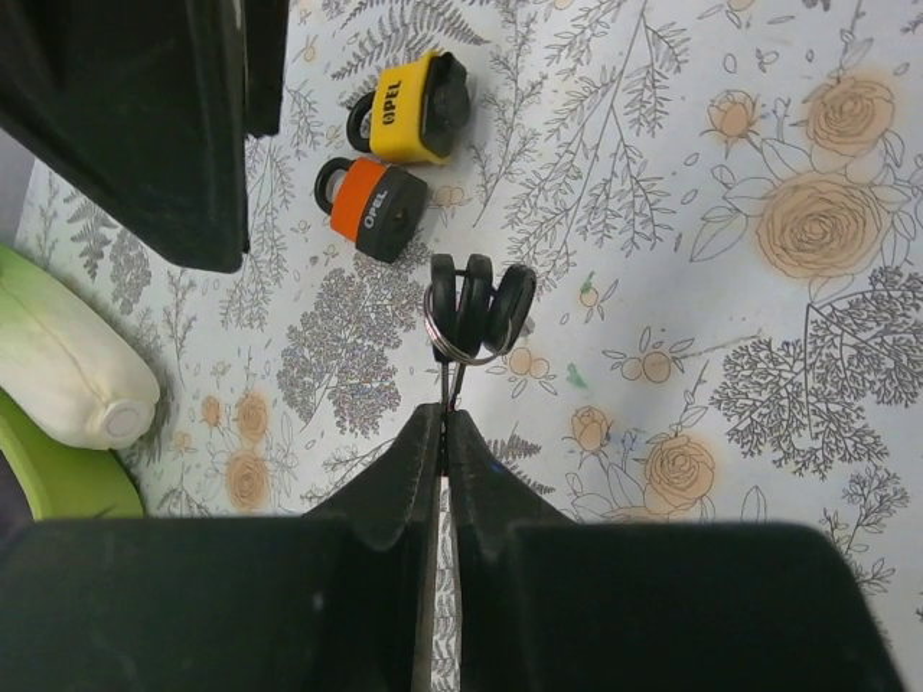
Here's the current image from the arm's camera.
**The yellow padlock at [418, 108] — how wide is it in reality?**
4.5 cm wide.

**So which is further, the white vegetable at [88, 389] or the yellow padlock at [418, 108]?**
The white vegetable sits farther back.

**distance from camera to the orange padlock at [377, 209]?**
Roughly 27.8 cm.

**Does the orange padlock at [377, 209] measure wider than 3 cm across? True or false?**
true

